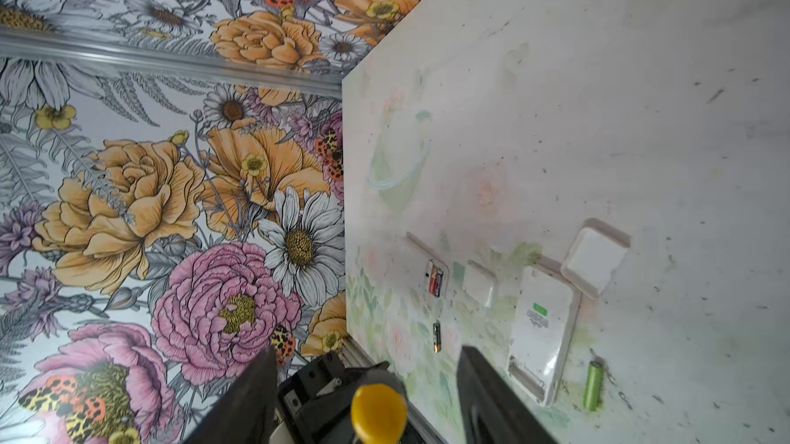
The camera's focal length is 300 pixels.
Input: If this image were rotated 180 degrees, which side of the gripper would the white slab-shaped remote control be on, left or right?
Output: Left
Input: Suppose you trimmed away the right half of the picture. Would most of the white slab-shaped remote control remain?
Output: No
Input: To pan the camera from the slim lime-green battery at <593, 385> toward the orange-red battery at <436, 285>, which way should it not turn, left or right?
Output: Right
Input: Suppose the orange-red battery at <436, 285> and the slim lime-green battery at <593, 385> traded spots. Would the orange-red battery at <436, 285> then be nearer the camera than the slim lime-green battery at <593, 385>?
Output: Yes
